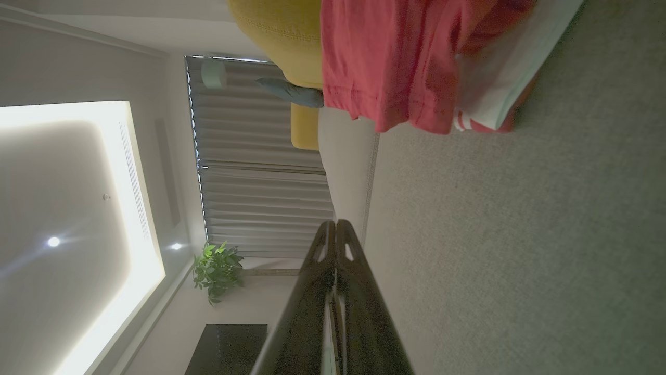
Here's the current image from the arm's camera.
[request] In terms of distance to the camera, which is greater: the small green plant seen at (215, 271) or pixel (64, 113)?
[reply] The small green plant seen at (215, 271).
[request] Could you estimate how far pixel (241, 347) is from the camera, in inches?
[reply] About 109 inches.
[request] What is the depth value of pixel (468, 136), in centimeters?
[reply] About 18 centimeters.
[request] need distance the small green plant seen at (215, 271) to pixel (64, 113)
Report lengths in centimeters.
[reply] About 224 centimeters.
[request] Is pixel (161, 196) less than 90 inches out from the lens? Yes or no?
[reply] No.
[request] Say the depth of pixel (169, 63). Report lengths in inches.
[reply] About 127 inches.
